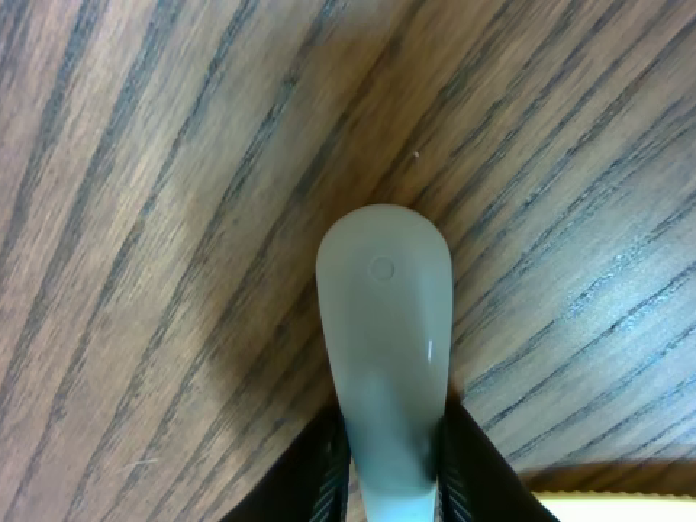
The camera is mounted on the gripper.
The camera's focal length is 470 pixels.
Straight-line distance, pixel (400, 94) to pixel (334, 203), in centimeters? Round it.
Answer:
2 centimetres
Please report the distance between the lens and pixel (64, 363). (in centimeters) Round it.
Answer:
10 centimetres
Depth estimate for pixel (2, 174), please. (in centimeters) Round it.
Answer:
8 centimetres
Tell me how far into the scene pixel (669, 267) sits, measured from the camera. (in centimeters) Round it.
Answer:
7 centimetres
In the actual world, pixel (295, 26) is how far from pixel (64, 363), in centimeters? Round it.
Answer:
8 centimetres
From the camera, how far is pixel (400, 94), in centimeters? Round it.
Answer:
7 centimetres
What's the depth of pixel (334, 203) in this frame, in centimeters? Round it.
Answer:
8 centimetres
